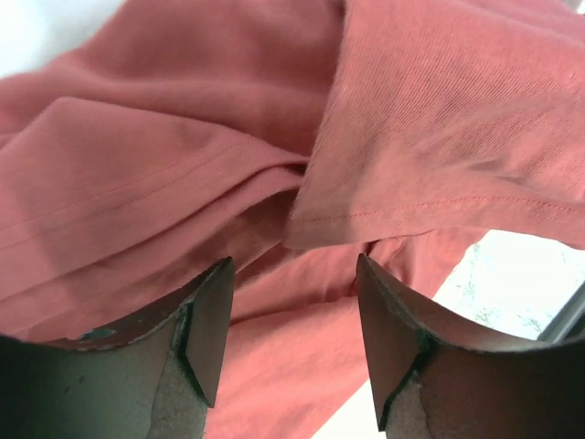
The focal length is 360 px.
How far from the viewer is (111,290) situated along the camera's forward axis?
0.14 m

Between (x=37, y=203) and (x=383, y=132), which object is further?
(x=37, y=203)

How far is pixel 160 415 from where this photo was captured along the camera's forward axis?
0.07 meters

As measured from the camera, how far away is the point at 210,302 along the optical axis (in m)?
0.11

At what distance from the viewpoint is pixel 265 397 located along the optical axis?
21.3 centimetres

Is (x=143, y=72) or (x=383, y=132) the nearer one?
(x=383, y=132)

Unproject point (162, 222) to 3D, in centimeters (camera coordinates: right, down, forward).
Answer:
(-5.1, 0.1, 13.4)

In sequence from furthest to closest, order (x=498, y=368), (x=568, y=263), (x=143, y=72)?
(x=568, y=263)
(x=143, y=72)
(x=498, y=368)

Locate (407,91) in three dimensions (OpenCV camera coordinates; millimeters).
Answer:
(26, -30, 84)

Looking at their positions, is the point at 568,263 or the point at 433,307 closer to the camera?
the point at 433,307

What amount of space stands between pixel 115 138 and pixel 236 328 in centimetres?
11.4

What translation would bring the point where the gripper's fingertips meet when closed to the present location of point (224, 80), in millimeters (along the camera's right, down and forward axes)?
(-29, -78, 1)

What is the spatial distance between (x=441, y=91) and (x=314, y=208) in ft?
0.19

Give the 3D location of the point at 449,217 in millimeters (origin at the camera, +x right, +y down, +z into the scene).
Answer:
(63, -2, 149)

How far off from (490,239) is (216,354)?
0.30 metres

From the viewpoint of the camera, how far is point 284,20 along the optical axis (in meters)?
0.15

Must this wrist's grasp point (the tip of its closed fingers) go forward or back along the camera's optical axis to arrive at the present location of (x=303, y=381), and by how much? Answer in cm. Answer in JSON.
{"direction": "forward", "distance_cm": 7.7}

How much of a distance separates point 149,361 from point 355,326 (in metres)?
0.20

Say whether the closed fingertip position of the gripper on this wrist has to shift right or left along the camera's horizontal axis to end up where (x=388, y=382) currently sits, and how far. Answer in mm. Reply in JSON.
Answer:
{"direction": "right", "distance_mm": 26}

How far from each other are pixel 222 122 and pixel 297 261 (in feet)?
0.34

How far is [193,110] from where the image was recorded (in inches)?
5.66

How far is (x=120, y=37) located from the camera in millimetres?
148

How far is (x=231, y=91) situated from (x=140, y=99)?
3.7cm

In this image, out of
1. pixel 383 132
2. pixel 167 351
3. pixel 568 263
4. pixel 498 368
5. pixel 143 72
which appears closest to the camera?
pixel 498 368

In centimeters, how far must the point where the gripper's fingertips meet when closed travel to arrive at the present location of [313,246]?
1.1

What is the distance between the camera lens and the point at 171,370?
7.5 cm

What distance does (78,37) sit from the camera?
15.6cm
